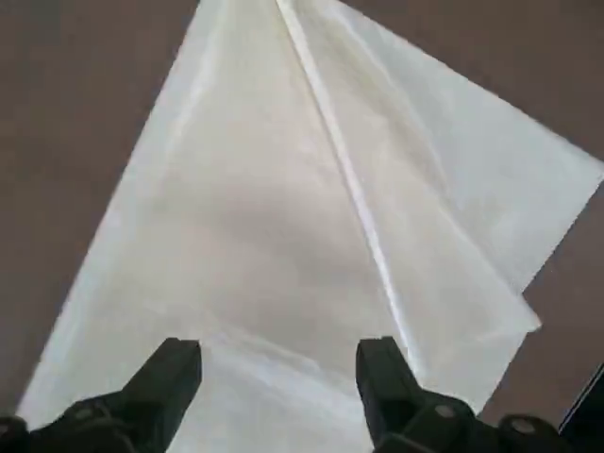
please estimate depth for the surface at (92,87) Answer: 348 millimetres.
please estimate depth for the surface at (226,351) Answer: 404 millimetres.
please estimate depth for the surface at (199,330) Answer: 399 millimetres.
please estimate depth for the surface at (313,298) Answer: 395 millimetres.
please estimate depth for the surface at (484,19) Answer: 347 millimetres.
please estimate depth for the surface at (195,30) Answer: 341 millimetres.
